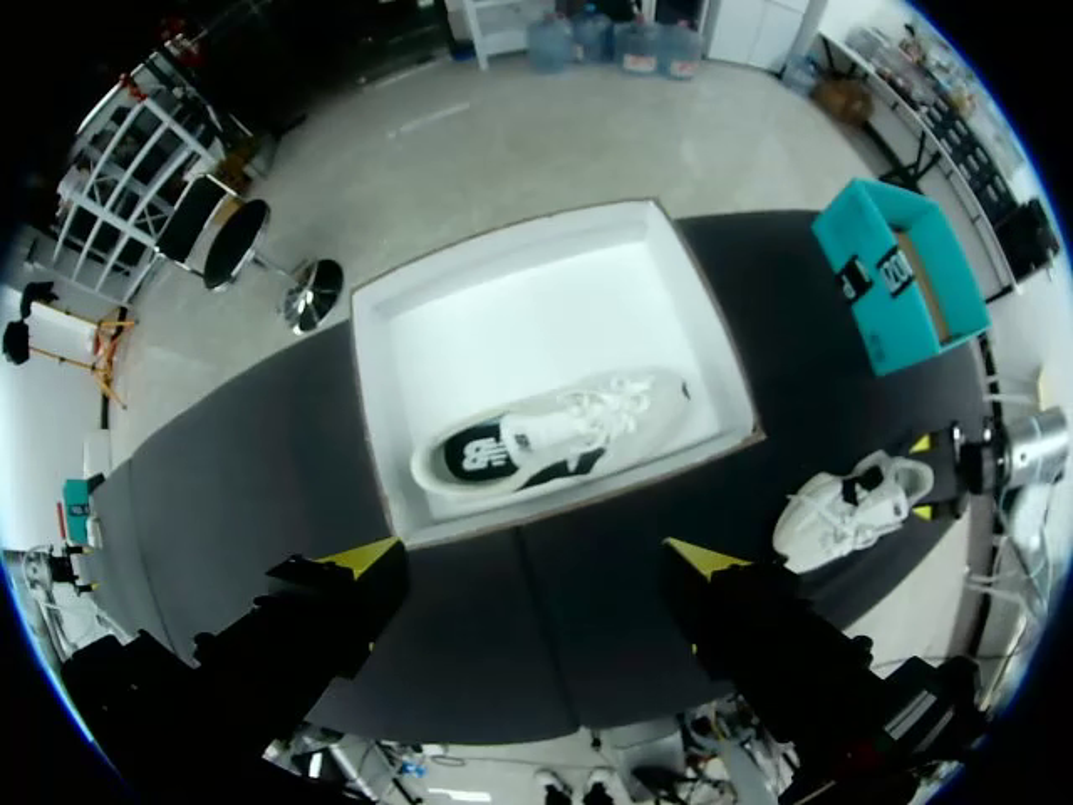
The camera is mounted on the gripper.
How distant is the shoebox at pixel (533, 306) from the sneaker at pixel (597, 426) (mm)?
About 191 mm apart.
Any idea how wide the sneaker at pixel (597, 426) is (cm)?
Something like 8.7 cm.
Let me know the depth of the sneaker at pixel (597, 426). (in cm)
Somewhere near 32.0 cm.
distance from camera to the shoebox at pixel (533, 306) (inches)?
The depth is 16.9 in.
